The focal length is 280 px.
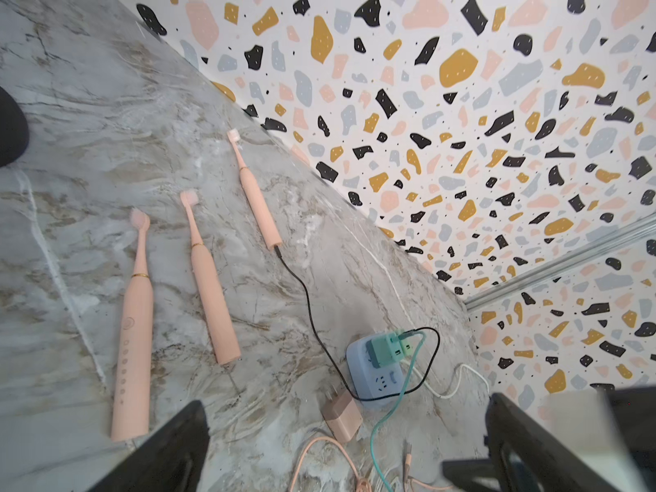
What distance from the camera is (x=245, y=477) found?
27.1 cm

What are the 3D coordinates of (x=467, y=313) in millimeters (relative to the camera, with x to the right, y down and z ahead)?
(448, 204, 856)

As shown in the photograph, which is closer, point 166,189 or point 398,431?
point 166,189

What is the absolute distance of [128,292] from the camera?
271mm

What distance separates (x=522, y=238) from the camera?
0.749m

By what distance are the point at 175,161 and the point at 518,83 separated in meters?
0.610

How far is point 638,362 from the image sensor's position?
0.579 m

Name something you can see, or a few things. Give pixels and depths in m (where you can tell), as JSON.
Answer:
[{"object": "black cable", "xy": [309, 309]}, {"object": "blue power strip", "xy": [364, 375], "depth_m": 0.399}, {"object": "marble counter", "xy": [60, 127], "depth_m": 0.321}]

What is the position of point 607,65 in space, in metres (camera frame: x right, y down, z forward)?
(0.505, -0.305, 0.483)

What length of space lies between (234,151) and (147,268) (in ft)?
0.788

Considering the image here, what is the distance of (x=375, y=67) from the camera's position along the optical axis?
1.714ft

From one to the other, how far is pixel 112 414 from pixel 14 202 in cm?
19.7

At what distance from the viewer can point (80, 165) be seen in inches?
12.40

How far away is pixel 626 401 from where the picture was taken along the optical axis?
100mm

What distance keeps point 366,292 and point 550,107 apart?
50.3 cm

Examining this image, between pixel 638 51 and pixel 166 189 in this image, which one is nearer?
pixel 166 189

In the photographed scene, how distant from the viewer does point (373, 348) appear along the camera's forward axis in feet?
1.373

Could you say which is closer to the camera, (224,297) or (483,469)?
(483,469)
